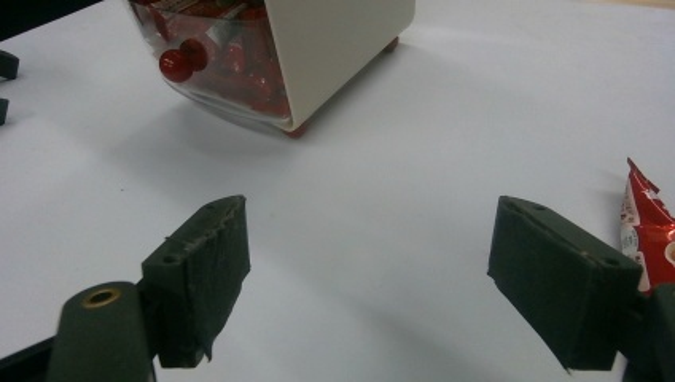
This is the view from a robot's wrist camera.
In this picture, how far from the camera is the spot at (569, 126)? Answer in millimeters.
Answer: about 206mm
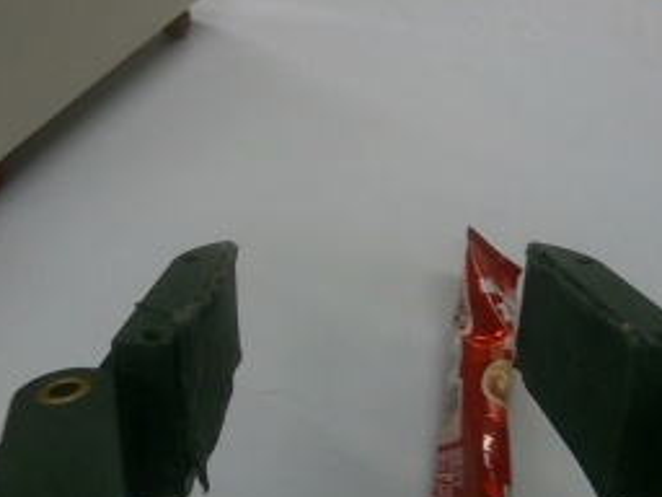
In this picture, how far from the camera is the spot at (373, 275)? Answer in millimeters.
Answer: about 186mm
